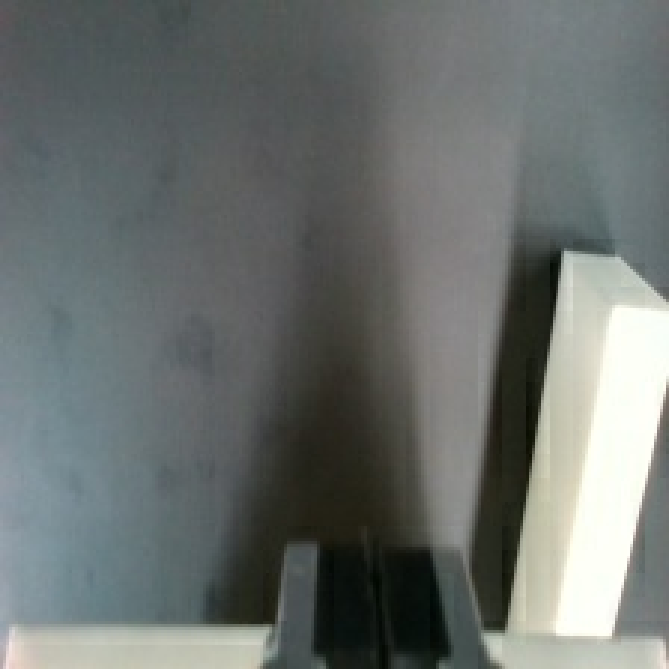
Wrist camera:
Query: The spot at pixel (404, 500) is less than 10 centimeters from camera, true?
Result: no
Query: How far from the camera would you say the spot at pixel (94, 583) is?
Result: 17.9 centimeters
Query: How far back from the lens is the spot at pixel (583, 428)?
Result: 14.7 centimeters
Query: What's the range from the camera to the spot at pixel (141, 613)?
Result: 18.4 centimeters
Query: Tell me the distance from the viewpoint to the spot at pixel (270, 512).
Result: 17.8 centimeters
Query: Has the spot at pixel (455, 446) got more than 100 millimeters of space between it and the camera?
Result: yes
